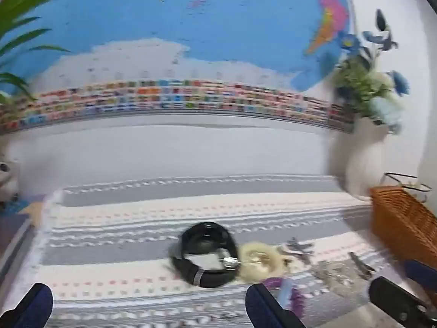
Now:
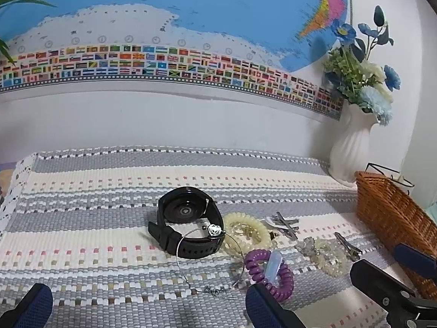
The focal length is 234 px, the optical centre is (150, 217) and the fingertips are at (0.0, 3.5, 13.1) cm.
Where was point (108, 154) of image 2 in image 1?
[132, 187]
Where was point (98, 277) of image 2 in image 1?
[126, 306]
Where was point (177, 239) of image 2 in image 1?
[197, 270]
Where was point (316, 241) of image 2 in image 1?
[329, 263]
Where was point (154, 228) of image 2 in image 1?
[176, 260]
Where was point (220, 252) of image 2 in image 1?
[237, 280]
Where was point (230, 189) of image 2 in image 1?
[249, 216]
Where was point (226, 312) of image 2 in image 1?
out of view
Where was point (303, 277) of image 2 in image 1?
[314, 300]
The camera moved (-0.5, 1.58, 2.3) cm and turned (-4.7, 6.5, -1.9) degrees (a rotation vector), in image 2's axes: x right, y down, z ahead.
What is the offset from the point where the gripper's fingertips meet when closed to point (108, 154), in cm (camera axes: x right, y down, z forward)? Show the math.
Match in image 1: (132, 187)
Lens distortion: too large to triangulate
Depth ≈ 34.7 cm
Right of the camera ≈ -6.6 cm
Down from the camera ≈ -9.6 cm
From the fingertips = (right, down, depth) - fingertips = (-6.6, -9.6, 34.7) - (0.0, 3.5, 13.1) = (-6.6, -13.1, 21.6) cm
Between the fingers? no
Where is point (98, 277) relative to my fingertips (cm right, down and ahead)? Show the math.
Match in image 1: (126, 306)
Lens distortion: small
With the camera's turn undone = (126, 306) rotated by (4.7, -6.5, 1.9) degrees = (97, 285)
Disparity in y = 285 - 277 = 8 px, too small to triangulate
Depth ≈ 18.5 cm
Right of the camera ≈ -4.3 cm
Down from the camera ≈ 4.9 cm
From the fingertips = (right, down, depth) - fingertips = (-4.3, 4.9, 18.5) - (0.0, 3.5, 13.1) = (-4.3, 1.4, 5.4) cm
Between the fingers? no
